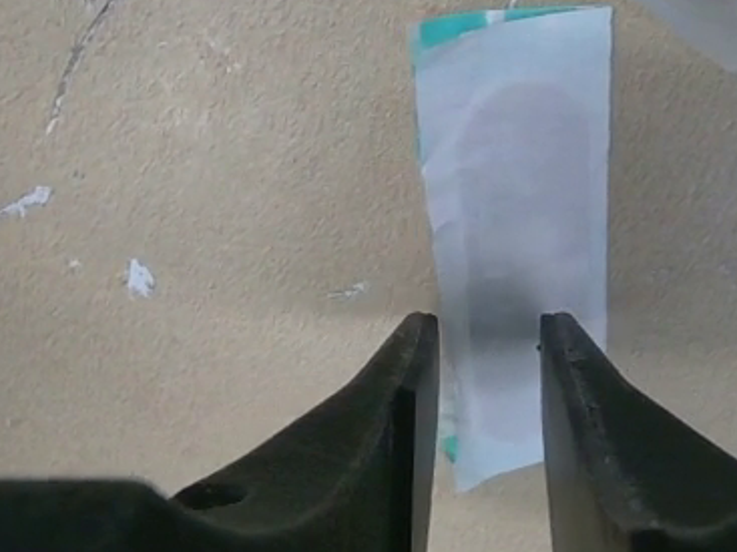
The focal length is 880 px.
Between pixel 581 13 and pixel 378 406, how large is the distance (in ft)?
0.226

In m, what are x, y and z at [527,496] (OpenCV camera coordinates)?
(0.033, 0.046, 0.180)

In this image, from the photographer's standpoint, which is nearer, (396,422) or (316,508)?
(316,508)

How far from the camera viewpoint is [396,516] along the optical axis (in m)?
0.089

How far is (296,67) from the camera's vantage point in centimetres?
13.8

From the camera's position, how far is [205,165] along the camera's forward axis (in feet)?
0.485

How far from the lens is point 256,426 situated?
17.6 cm

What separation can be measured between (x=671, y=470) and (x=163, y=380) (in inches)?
4.49

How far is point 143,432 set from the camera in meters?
0.179

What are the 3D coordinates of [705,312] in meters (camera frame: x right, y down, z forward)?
(0.062, 0.007, 0.154)

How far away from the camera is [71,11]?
0.137 m

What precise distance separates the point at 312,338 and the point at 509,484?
0.172 ft

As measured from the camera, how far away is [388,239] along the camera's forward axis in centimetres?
15.2

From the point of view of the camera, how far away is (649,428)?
0.091 m

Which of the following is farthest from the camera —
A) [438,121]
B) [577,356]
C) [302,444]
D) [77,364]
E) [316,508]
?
[77,364]

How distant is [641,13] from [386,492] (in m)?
0.085

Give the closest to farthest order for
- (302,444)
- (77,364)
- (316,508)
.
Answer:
(316,508)
(302,444)
(77,364)

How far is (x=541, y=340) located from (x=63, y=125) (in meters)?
0.085

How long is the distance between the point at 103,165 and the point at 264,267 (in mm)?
31

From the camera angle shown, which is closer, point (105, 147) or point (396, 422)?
point (396, 422)

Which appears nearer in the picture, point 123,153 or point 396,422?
point 396,422

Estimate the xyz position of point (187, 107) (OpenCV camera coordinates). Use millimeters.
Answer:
(-28, -27, 143)

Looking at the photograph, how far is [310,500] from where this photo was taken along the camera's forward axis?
0.246ft
